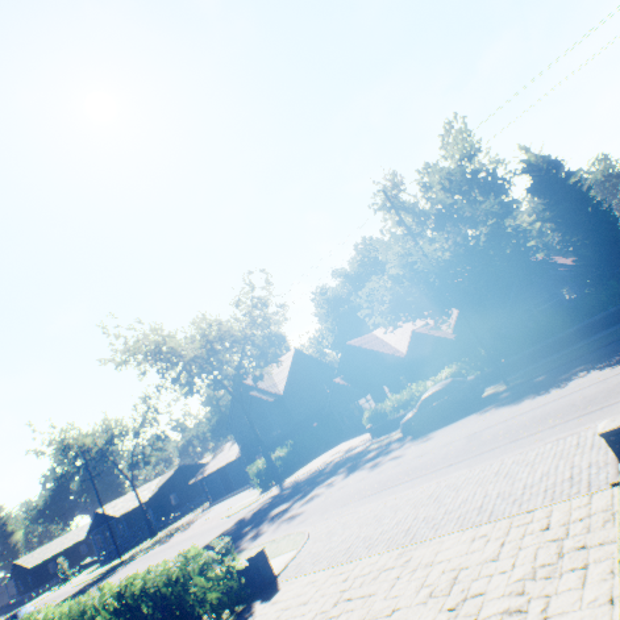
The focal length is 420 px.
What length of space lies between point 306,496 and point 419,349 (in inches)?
667

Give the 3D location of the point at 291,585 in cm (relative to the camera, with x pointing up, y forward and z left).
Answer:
(-733, 1202, 44)

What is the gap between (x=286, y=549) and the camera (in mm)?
15267

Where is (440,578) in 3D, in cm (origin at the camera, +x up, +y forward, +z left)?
(-482, 789, -239)

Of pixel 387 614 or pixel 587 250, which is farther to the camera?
pixel 587 250

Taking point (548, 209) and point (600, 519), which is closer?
point (600, 519)

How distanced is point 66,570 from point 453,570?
250 ft

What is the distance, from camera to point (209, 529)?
32801 millimetres

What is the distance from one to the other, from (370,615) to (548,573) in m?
3.47

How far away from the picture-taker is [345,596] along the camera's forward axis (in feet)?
31.0

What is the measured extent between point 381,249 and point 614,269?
13.6m

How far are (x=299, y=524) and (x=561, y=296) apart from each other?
23.0 meters

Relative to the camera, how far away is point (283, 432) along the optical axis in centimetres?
4663

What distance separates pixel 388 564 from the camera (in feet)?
31.8

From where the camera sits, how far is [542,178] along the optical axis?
22.7 meters

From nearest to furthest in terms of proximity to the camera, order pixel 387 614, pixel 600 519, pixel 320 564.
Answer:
pixel 600 519 < pixel 387 614 < pixel 320 564

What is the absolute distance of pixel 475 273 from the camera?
77.6 feet

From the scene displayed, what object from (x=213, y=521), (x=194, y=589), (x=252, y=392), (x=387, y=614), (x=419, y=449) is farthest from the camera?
(x=252, y=392)

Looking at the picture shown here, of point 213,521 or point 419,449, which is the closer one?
point 419,449

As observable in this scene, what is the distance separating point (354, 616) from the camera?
8.43m

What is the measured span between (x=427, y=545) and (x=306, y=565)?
15.7 feet

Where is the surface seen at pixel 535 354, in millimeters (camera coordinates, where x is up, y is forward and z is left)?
(-2361, 22116, -12134)

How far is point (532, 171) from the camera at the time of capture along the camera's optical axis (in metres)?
23.1
